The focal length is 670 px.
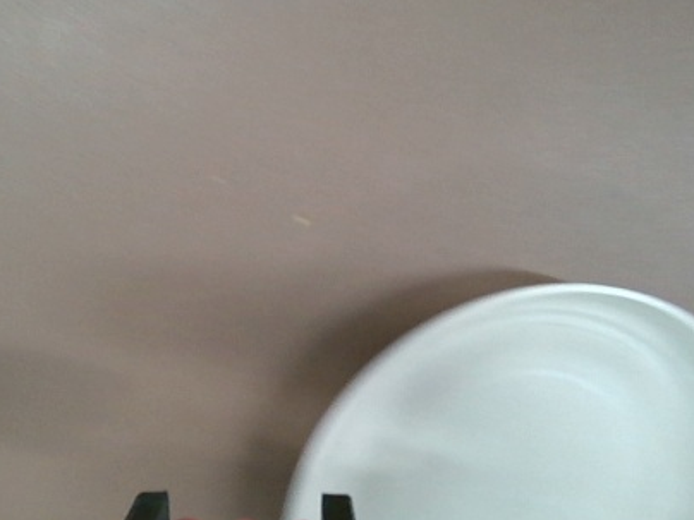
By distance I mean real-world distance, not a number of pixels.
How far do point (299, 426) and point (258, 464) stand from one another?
0.073ft

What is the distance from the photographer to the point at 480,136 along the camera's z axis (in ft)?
0.826

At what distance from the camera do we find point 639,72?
26.0cm

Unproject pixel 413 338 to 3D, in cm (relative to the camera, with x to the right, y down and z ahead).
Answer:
(2.3, 2.8, 23.5)

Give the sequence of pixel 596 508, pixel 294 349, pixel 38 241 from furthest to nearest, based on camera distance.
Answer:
pixel 596 508, pixel 294 349, pixel 38 241

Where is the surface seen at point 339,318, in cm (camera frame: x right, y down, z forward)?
(-0.3, 2.2, 25.2)

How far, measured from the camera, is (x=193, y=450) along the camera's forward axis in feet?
0.817

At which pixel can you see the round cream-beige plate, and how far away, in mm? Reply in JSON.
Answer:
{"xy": [631, 443], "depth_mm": 279}

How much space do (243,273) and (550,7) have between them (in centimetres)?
14.7

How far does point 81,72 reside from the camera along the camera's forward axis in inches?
8.68

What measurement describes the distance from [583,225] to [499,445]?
0.304 ft

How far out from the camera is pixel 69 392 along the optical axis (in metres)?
0.236

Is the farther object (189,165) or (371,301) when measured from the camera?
(371,301)

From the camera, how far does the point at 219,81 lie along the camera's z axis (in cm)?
23.0

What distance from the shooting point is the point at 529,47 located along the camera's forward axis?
25.0 cm

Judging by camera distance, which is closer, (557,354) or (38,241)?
(38,241)

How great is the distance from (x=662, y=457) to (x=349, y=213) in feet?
0.548

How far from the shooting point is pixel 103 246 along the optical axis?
0.231 m
